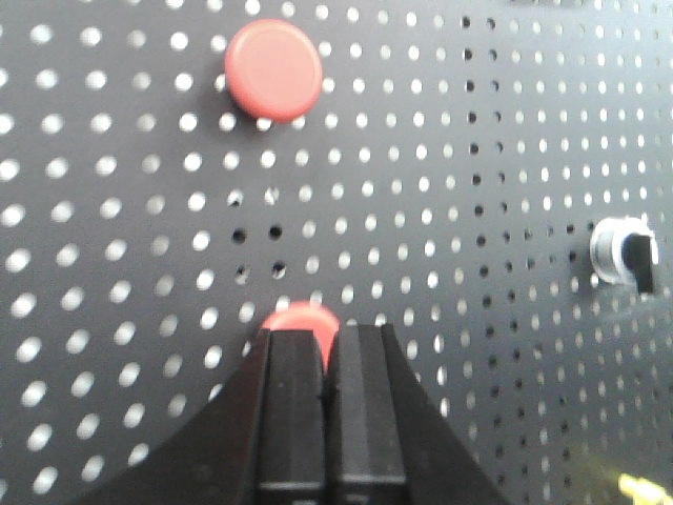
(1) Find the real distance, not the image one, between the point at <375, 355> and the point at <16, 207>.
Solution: 0.142 metres
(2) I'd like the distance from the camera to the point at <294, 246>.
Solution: 0.220 metres
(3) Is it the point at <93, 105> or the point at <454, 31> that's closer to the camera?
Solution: the point at <93, 105>
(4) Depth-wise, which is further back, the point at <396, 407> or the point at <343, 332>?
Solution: the point at <343, 332>
